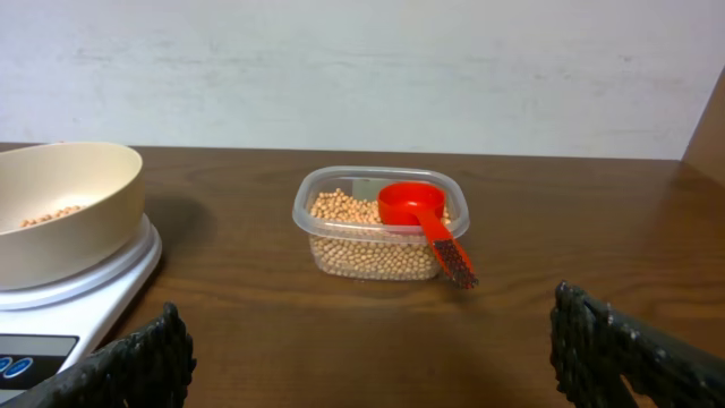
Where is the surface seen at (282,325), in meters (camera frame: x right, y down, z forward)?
(-0.064, 0.103, 0.306)

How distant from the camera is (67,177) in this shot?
0.37 m

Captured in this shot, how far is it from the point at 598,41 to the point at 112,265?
0.67 metres

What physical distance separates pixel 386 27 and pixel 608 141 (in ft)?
1.36

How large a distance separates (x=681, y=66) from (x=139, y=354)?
0.75 m

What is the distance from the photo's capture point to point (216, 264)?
0.37 m

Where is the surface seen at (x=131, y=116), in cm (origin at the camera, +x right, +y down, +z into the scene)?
(-37.0, -14.0, 59.4)

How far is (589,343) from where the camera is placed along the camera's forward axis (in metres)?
0.08

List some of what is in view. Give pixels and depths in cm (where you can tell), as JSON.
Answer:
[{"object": "pale wall", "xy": [363, 68], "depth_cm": 55.5}, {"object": "red scoop", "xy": [414, 210]}]

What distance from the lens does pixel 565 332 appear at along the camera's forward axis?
8.4 centimetres

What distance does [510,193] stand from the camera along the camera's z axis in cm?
51.0

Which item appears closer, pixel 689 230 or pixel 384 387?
pixel 384 387

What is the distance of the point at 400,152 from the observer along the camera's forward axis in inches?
24.46

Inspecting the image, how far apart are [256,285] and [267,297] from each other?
21 mm

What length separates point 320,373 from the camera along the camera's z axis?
271 mm

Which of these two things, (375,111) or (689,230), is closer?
(689,230)

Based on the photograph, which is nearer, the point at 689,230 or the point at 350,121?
the point at 689,230

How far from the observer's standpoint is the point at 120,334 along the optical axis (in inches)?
11.53
